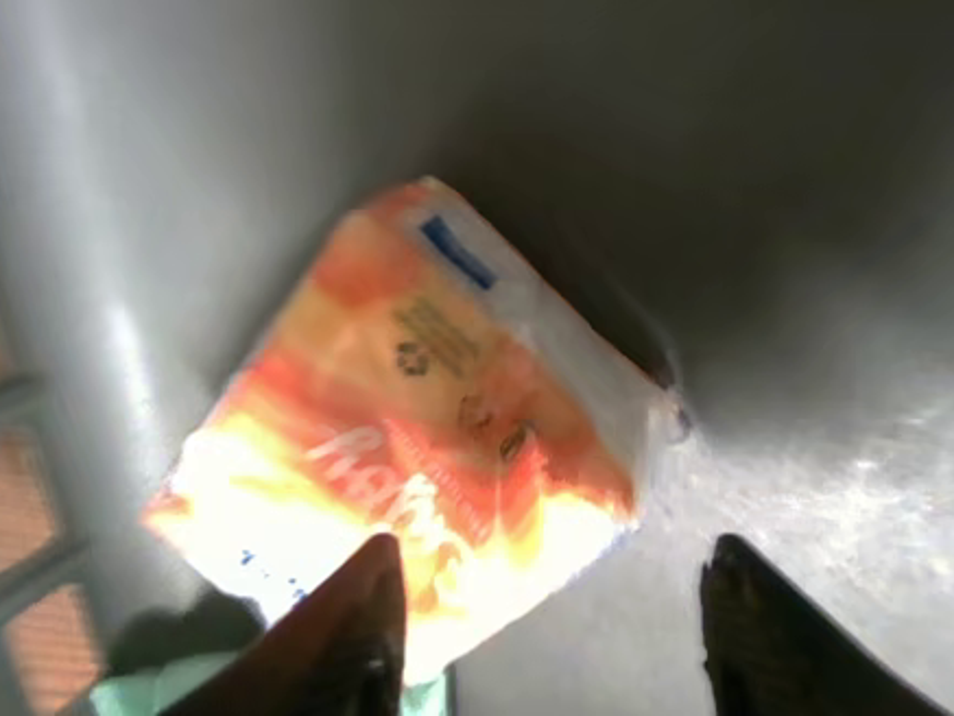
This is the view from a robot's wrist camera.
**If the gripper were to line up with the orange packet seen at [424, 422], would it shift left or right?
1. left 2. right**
1

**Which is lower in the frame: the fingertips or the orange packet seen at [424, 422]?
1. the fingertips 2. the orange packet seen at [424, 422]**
1

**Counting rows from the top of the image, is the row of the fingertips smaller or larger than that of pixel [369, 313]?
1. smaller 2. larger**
2

